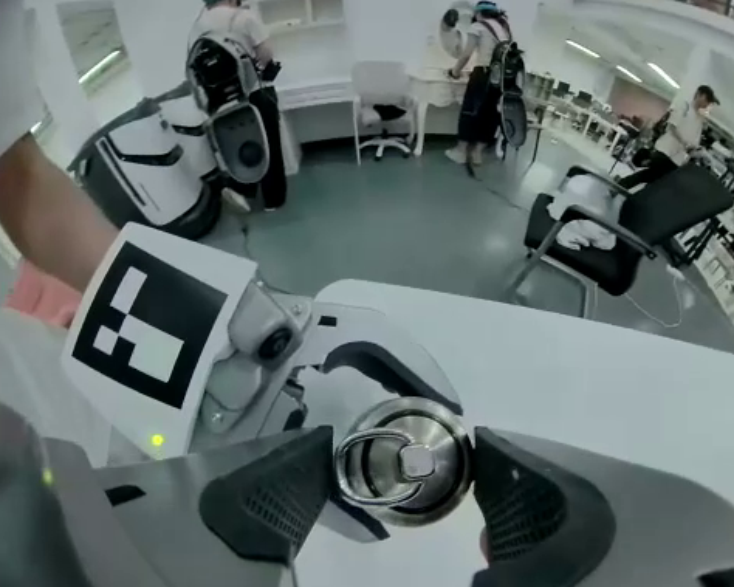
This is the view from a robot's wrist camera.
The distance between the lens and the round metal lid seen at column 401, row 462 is 7.5 cm.
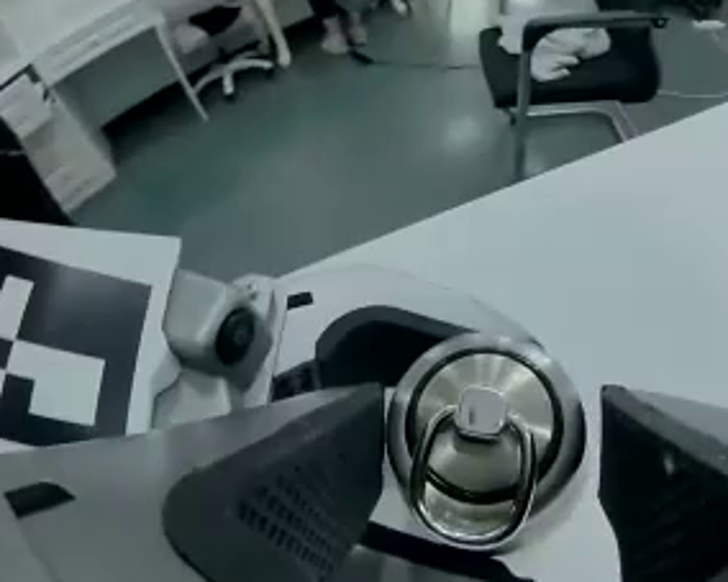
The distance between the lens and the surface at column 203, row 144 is 218.4 cm.
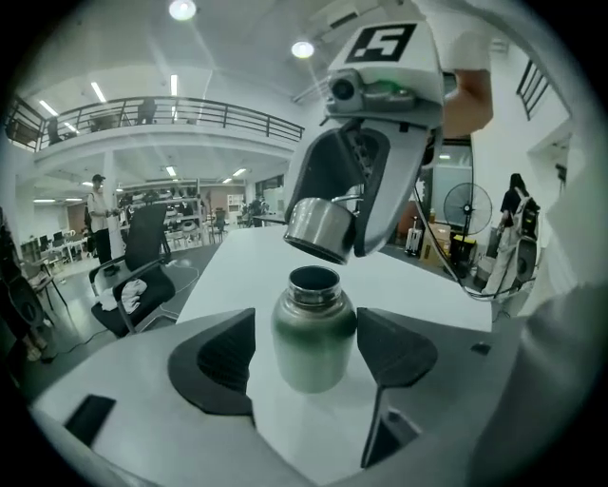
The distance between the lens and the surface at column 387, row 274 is 34.2 cm.
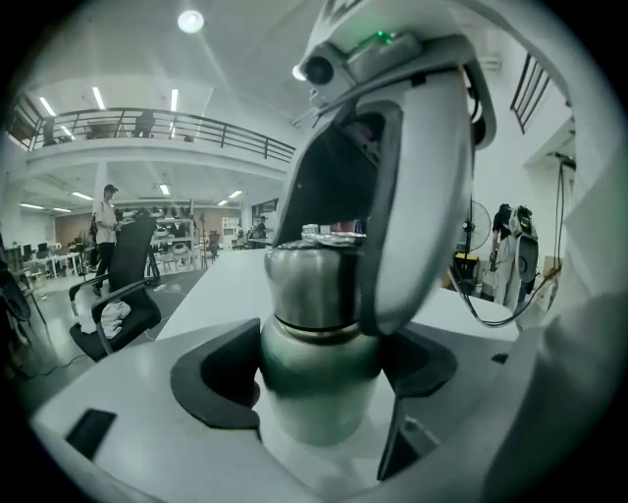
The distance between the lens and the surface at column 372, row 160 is 11.1 cm.
